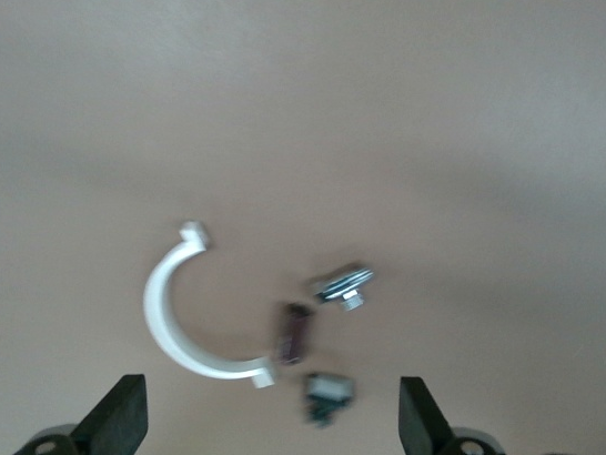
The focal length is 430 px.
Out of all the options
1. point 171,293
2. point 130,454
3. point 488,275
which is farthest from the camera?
point 171,293

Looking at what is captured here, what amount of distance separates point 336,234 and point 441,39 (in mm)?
204

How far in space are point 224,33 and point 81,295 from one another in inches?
12.78

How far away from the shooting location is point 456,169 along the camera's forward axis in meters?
0.416

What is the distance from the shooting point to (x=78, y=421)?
1.764 feet

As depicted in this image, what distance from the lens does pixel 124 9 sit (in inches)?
15.47

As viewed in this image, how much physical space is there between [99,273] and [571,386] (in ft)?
1.783

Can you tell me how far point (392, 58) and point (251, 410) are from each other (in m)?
0.419

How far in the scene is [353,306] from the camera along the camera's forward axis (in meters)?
0.449

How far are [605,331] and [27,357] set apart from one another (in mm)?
664

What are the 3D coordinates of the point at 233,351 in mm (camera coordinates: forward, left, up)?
(492, 80, -143)

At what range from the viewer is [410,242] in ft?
1.444

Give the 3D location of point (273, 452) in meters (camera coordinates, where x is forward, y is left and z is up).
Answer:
(0.532, 0.037, -0.283)

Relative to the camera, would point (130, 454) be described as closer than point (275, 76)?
Yes

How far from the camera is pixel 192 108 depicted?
1.361 ft

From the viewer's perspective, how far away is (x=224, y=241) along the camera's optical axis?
1.486 feet

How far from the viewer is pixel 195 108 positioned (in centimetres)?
41.5

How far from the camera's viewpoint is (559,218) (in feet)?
1.388

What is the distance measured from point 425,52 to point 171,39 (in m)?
0.232

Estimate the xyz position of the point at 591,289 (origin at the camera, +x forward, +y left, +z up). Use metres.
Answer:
(0.443, -0.298, -0.064)

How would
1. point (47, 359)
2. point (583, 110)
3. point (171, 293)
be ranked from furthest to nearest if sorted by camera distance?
point (47, 359)
point (171, 293)
point (583, 110)

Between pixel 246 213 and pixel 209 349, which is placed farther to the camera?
pixel 209 349
